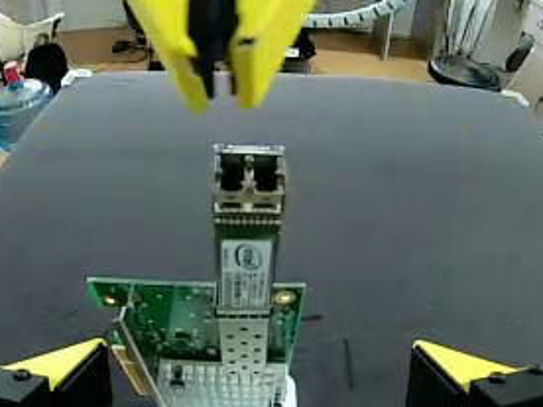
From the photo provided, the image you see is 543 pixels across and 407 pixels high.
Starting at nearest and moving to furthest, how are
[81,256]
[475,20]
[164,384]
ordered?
[164,384]
[81,256]
[475,20]

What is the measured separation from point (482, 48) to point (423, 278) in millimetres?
2254

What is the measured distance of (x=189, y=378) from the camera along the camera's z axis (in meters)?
0.141

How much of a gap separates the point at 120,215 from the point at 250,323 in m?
0.262

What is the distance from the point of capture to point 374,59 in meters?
2.524

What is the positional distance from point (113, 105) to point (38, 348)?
330 mm

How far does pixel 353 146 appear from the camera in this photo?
0.432 meters

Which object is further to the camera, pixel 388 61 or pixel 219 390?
pixel 388 61

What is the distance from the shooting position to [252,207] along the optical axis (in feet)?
0.332

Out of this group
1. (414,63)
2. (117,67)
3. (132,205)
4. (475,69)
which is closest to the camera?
(132,205)

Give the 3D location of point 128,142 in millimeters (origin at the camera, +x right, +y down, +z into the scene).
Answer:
(-153, -65, 424)

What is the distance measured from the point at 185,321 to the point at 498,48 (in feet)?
7.808

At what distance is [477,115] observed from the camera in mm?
503

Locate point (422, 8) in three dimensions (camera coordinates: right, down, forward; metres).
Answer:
(1.062, -1.353, 2.532)

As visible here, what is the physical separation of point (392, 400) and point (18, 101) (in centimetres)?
151.3

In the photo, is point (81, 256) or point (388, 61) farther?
point (388, 61)

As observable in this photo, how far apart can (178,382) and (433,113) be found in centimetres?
46.6

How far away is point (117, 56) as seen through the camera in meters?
2.459

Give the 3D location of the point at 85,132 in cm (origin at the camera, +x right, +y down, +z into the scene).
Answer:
(-21.3, -8.1, 43.7)

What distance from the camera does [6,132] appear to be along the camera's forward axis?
1.319m

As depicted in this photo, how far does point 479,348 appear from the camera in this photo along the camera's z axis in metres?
0.260

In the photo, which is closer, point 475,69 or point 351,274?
point 351,274

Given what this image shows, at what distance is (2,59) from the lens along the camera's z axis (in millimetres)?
1561
